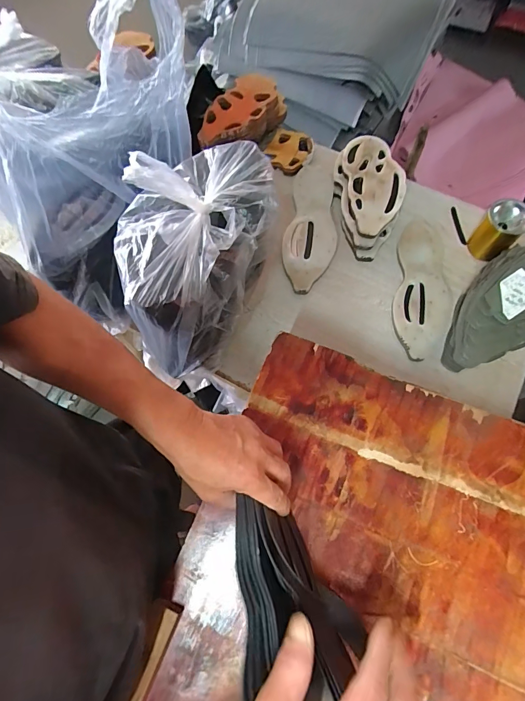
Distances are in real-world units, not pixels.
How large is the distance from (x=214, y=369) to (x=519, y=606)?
20.08 inches

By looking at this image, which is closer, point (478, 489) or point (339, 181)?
point (478, 489)

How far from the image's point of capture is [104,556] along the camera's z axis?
0.313 metres

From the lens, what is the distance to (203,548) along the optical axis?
454mm

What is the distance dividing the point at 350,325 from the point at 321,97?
2.802 feet

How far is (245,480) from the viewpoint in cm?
36.6

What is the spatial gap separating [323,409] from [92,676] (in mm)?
350

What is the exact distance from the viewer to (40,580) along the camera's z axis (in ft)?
0.813

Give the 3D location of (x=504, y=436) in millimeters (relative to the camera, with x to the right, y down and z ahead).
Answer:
(315, 112, 486)

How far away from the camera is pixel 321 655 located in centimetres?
36.1

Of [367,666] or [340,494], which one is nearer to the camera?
[367,666]

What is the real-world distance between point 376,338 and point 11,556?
59.7 centimetres

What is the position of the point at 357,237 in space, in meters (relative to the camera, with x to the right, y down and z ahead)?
(0.179, -0.214, 0.705)

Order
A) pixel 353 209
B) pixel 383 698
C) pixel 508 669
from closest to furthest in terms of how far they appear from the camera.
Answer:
pixel 383 698
pixel 508 669
pixel 353 209

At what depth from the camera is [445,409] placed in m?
0.500

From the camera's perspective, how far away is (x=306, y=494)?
1.551ft

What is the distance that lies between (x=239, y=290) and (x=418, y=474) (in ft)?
1.142

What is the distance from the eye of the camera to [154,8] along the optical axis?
0.343m

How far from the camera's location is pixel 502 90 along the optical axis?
1389mm

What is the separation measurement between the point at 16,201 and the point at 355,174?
0.566 meters

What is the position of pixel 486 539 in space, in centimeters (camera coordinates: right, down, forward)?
(26.9, 22.6, 44.8)

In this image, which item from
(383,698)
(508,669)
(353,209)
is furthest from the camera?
(353,209)

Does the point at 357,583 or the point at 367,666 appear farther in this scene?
the point at 357,583
